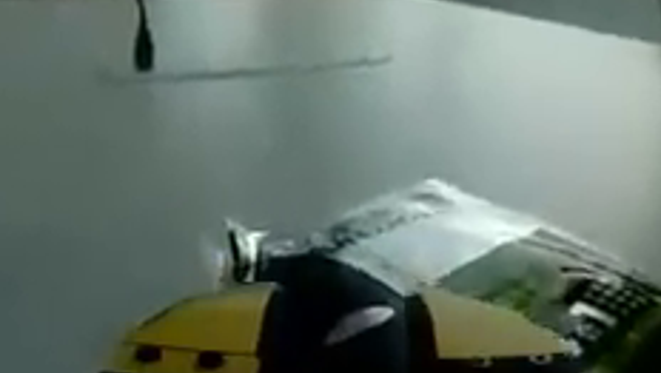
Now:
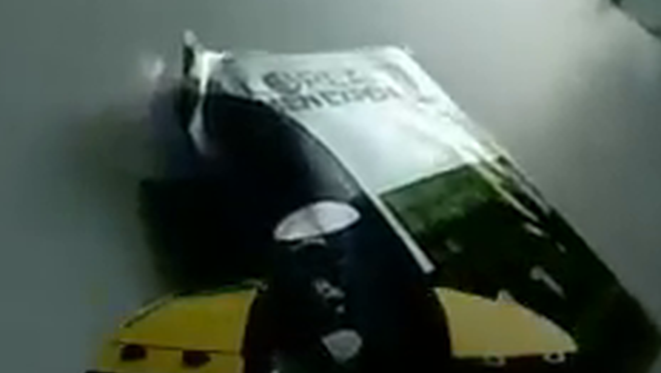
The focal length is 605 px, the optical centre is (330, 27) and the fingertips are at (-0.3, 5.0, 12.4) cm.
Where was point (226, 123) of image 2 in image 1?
[281, 279]
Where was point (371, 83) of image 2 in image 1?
[404, 212]
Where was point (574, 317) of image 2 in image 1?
[619, 337]
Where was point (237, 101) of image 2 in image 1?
[286, 259]
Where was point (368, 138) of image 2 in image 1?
[404, 252]
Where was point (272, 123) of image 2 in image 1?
[321, 267]
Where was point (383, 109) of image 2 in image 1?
[416, 227]
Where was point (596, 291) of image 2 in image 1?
[650, 307]
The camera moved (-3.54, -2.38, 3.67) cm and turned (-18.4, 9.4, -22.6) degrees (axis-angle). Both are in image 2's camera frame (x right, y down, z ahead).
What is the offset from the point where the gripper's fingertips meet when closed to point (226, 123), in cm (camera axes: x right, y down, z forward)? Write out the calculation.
Match in image 1: (281, 279)
Lens distortion: too large to triangulate
Depth by eye ≈ 16.4 cm
Right of the camera = (x - centre x) * depth / focal length = (226 - 330) * 16.4 / 605 = -2.8 cm
Down from the camera = (y - centre y) * depth / focal length = (123 - 27) * 16.4 / 605 = 2.6 cm
Offset = (right, down, depth) - fingertips = (-2.8, 2.6, 16.4) - (-0.3, 5.0, 12.4) = (-2.5, -2.4, 4.0) cm
Between the fingers? no
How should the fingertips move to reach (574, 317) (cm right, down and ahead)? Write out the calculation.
Match in image 1: (619, 337)
Lens distortion: too large to triangulate
Depth by eye ≈ 15.3 cm
Right of the camera ≈ 7.2 cm
Down from the camera ≈ 8.6 cm
Offset = (right, down, depth) - fingertips = (7.2, 8.6, 15.3) - (-0.3, 5.0, 12.4) = (7.5, 3.6, 2.9) cm
Between the fingers? no
